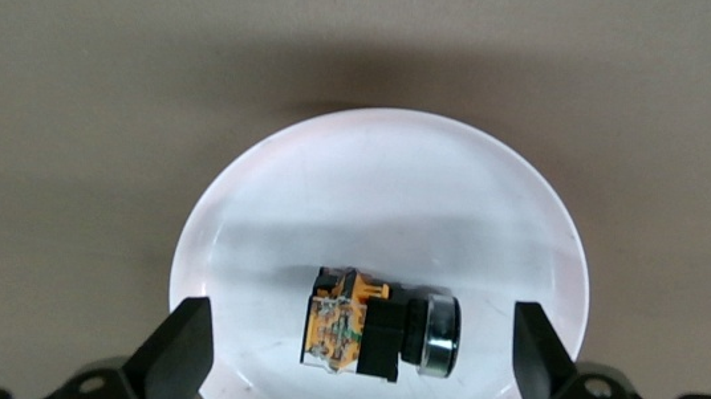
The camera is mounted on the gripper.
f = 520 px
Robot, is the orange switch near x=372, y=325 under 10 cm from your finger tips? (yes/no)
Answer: yes
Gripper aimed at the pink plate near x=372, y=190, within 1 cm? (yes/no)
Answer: no
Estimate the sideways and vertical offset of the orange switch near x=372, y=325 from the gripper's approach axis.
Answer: left: 0.001 m / down: 0.030 m
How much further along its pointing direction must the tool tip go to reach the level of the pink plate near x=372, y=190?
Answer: 0.071 m
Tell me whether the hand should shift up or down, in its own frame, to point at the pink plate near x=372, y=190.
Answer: up
